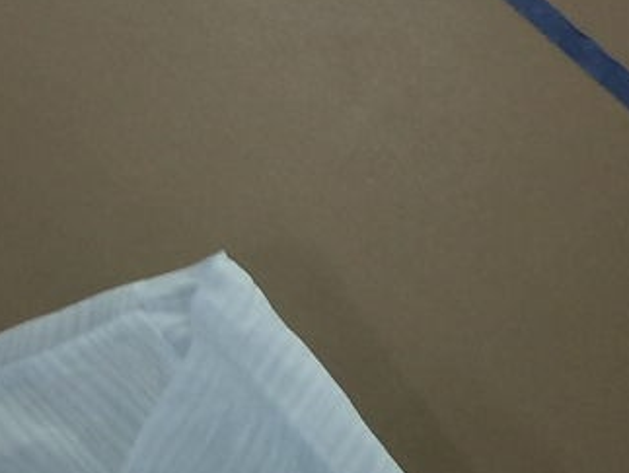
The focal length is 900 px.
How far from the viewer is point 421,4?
1.073ft

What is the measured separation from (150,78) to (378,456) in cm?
16.6

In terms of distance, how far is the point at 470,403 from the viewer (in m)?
0.29

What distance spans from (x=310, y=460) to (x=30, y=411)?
0.344 feet

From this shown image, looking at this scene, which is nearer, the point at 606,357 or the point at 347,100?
the point at 606,357

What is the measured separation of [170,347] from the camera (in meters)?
0.31

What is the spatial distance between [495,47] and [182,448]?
0.17 meters

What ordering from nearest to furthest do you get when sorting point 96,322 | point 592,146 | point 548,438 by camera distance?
1. point 548,438
2. point 592,146
3. point 96,322

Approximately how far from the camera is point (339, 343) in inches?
11.90

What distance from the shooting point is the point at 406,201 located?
30.9 centimetres

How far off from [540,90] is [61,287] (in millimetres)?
185

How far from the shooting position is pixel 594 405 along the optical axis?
27.9 cm

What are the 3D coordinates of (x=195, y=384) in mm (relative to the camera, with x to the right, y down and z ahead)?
(-40, 49, 302)

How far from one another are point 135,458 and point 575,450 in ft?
0.47

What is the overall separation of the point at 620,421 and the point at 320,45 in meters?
0.17

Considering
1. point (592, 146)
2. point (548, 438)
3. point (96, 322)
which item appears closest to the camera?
point (548, 438)

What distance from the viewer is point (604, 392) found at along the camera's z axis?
0.915 feet

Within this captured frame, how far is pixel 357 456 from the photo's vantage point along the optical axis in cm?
27.6

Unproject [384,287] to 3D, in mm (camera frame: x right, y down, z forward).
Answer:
(24, 17, 303)

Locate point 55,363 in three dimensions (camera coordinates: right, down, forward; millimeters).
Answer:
(-91, 45, 321)

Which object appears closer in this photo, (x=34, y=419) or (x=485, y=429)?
(x=485, y=429)

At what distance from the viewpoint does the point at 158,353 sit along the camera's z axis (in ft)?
1.01

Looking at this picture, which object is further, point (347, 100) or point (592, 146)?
point (347, 100)
